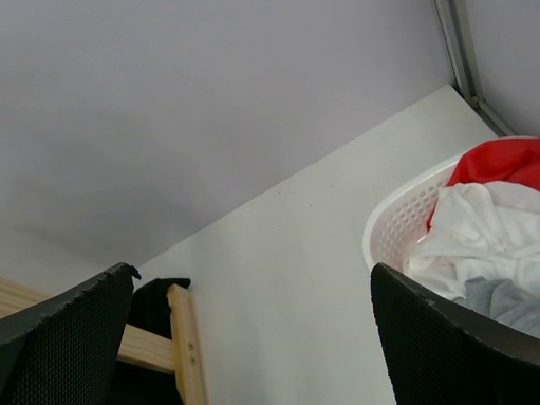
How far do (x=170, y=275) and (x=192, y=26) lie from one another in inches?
17.71

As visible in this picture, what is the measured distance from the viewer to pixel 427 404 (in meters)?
0.10

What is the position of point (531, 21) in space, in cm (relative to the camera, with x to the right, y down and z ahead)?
(25.4, -17.6, 40.9)

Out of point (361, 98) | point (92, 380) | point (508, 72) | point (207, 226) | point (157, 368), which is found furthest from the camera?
point (207, 226)

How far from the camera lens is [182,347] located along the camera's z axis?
61.6 centimetres

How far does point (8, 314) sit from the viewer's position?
1.359ft

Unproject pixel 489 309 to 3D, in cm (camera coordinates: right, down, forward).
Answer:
(20.2, 9.8, 37.9)

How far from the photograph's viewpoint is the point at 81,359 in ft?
0.34

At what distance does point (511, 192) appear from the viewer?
0.42 m

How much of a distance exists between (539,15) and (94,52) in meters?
0.48

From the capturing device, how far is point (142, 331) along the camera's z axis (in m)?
0.58

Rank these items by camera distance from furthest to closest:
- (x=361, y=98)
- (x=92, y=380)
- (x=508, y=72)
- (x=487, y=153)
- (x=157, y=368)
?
(x=361, y=98)
(x=157, y=368)
(x=508, y=72)
(x=487, y=153)
(x=92, y=380)

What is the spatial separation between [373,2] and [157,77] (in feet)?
0.97

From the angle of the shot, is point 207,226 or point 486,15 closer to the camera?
point 486,15

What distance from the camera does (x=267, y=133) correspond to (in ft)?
2.15

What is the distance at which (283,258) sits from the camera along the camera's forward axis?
0.66 meters

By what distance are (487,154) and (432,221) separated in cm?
9.4

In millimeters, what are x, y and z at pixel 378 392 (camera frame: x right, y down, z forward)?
(130, 227, 488)

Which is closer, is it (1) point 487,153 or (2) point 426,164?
(1) point 487,153

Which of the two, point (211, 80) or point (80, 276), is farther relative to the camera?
point (80, 276)

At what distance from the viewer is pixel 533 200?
402 mm

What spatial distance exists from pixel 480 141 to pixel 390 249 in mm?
211
